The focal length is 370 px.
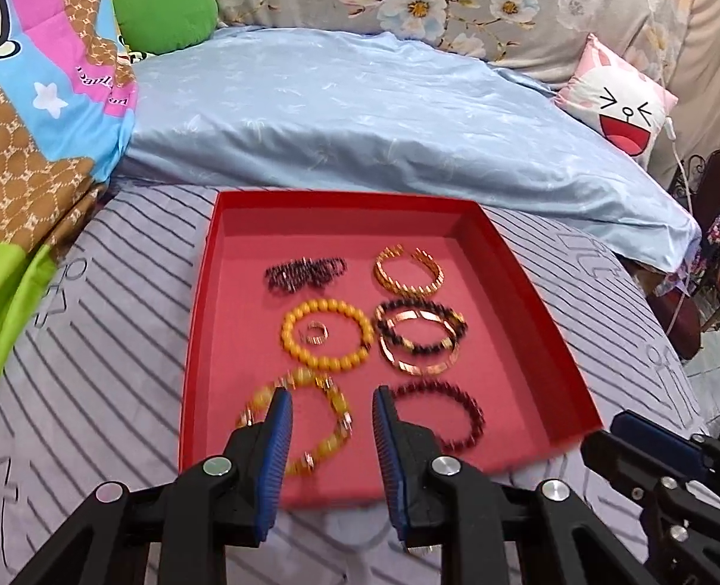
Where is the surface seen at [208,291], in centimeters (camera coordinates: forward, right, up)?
(23.1, -10.1, 0.1)

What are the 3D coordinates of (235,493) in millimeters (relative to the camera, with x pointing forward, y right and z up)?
(68, -27, -44)

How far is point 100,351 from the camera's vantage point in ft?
0.690

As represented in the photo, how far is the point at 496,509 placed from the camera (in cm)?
6.2

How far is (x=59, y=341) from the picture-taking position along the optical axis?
0.206 meters

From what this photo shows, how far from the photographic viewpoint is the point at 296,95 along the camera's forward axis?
1.638ft

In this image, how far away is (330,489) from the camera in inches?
7.21

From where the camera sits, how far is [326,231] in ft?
1.070

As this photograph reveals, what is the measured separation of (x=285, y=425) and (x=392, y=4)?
1.216 m

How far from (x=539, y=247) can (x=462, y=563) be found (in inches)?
15.71

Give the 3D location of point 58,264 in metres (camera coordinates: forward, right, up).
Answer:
(0.278, -0.304, 0.031)

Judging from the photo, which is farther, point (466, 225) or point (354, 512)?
point (466, 225)

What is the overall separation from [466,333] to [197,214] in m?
0.269

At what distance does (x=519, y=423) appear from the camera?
229mm

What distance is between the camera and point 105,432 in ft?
0.572

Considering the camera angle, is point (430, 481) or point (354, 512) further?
point (354, 512)

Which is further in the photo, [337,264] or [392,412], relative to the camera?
[337,264]

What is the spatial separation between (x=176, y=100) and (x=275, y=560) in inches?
22.14

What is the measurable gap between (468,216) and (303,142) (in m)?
0.225

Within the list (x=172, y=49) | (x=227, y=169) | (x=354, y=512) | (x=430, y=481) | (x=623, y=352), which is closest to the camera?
(x=430, y=481)

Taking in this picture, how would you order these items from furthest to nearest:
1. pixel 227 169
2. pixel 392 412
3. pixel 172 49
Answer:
pixel 172 49, pixel 227 169, pixel 392 412

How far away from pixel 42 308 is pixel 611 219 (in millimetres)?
799

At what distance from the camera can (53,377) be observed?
0.185 m
